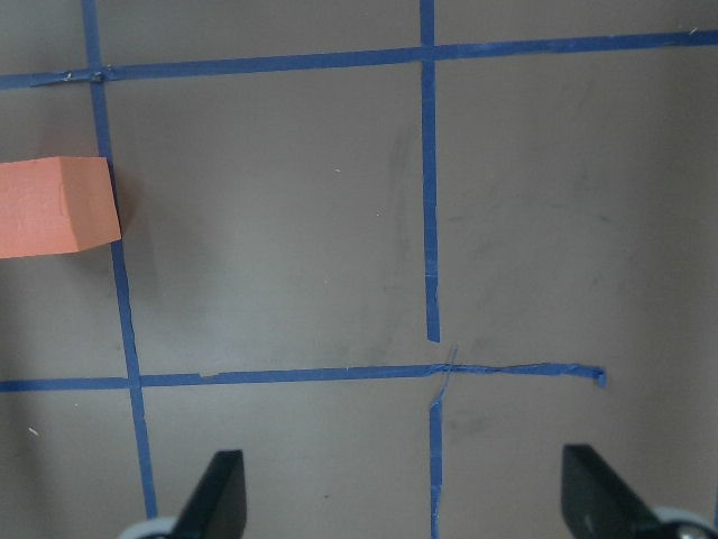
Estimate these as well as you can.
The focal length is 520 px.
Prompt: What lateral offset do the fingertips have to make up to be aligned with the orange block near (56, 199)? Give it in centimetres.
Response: Left: 21.3 cm.

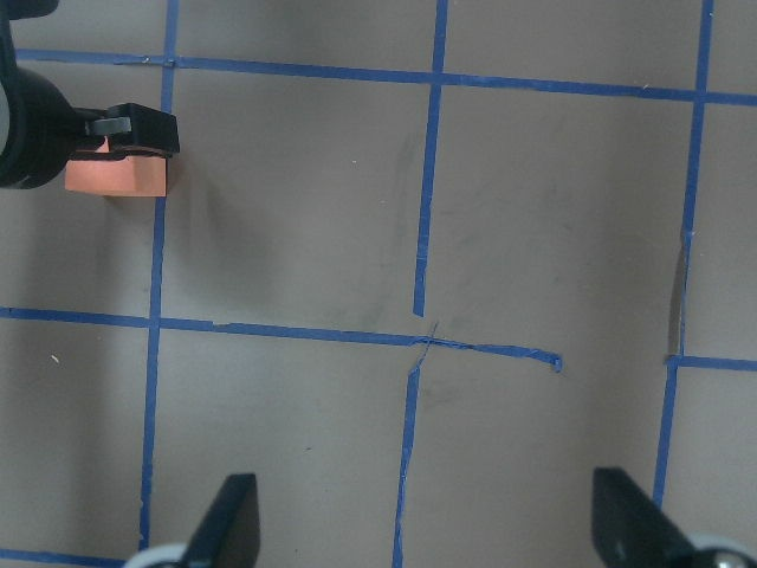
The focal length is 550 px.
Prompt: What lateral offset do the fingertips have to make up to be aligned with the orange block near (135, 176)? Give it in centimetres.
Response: Left: 21.4 cm.

